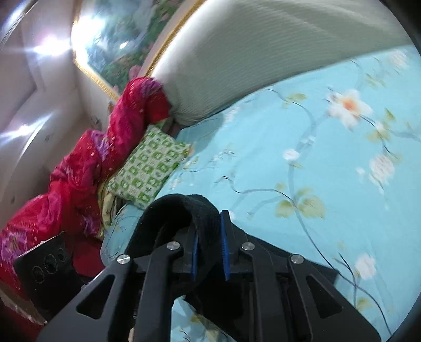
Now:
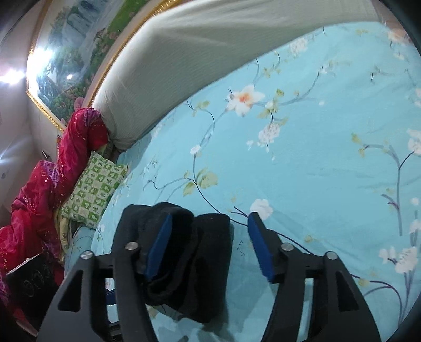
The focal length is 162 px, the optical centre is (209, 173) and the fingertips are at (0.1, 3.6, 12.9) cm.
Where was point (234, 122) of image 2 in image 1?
[340, 135]
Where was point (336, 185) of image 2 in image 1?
out of view
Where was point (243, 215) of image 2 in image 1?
[348, 269]
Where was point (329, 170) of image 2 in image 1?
out of view
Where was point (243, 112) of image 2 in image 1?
[350, 124]
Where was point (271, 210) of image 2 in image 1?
[374, 271]
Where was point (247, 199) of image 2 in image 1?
[355, 250]
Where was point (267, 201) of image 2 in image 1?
[374, 261]
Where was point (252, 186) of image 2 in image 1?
[364, 237]
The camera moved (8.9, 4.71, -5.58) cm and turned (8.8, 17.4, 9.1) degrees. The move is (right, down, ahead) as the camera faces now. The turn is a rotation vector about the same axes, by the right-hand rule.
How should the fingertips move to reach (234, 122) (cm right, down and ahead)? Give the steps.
In image 1: (340, 135)
Lens distortion: too large to triangulate
Estimated depth ≈ 31.8 cm
Right of the camera ≈ 5.1 cm
Down from the camera ≈ -10.4 cm
From the fingertips = (right, down, depth) − fingertips = (5.1, -10.4, 31.8) − (0.1, 3.6, 12.9) = (5.0, -14.0, 18.9) cm
Would closing now pinch that exact spot? no
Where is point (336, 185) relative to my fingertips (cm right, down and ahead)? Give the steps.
In image 1: out of view, so can't triangulate
Estimated depth ≈ 12.0 cm
Right of the camera ≈ 12.3 cm
Down from the camera ≈ 1.1 cm
From the fingertips = (right, down, depth) − fingertips = (12.3, 1.1, 12.0) − (0.1, 3.6, 12.9) = (12.2, -2.5, -0.9) cm
Would closing now pinch that exact spot? no
